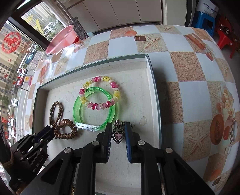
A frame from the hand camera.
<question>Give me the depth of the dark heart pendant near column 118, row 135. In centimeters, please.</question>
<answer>Around 12.3 cm.</answer>
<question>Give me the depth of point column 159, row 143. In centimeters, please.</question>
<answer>Around 9.0 cm.</answer>
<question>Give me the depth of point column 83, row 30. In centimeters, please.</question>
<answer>Around 83.4 cm.</answer>
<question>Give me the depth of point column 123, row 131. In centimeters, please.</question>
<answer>Around 12.4 cm.</answer>
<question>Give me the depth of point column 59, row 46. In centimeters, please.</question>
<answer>Around 56.3 cm.</answer>
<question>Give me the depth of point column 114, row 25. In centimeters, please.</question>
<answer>Around 93.8 cm.</answer>
